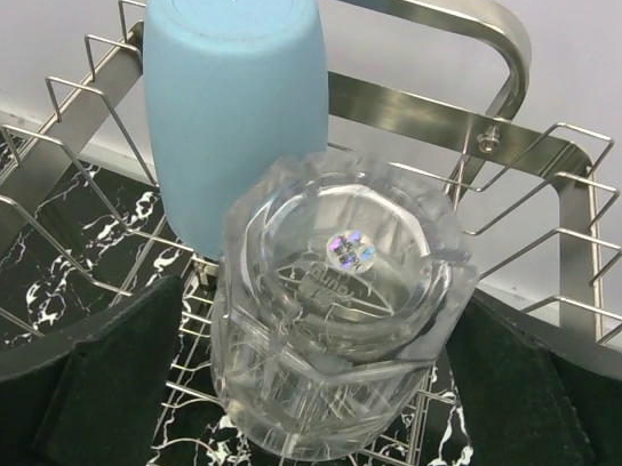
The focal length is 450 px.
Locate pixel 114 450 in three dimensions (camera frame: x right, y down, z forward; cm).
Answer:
(-4.4, 4.9, 10.0)

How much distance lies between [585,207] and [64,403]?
0.221 m

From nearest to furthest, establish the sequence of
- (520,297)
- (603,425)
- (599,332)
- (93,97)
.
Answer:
(603,425) → (599,332) → (93,97) → (520,297)

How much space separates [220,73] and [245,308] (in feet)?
0.219

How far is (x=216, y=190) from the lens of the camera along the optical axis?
6.26 inches

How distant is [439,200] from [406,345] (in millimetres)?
39

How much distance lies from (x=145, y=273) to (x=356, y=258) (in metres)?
0.496

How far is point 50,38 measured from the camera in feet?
1.626

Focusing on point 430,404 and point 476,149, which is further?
point 430,404

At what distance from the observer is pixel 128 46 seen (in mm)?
226

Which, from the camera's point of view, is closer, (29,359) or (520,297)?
(29,359)

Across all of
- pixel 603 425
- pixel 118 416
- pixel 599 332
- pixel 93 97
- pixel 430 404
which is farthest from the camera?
pixel 430 404

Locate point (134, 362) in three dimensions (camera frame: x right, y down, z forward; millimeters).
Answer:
(-43, 32, 110)

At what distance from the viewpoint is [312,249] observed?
0.367 ft

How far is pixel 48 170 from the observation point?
0.633 ft

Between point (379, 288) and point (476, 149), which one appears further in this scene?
point (476, 149)

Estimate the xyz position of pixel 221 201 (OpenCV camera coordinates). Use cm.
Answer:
(-3.3, -1.1, 16.3)

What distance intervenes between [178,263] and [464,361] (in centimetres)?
48.9

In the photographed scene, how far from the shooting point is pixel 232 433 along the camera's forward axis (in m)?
0.473

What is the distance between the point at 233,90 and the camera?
130mm

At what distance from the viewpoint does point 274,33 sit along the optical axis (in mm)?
129

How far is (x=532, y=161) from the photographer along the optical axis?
0.236m
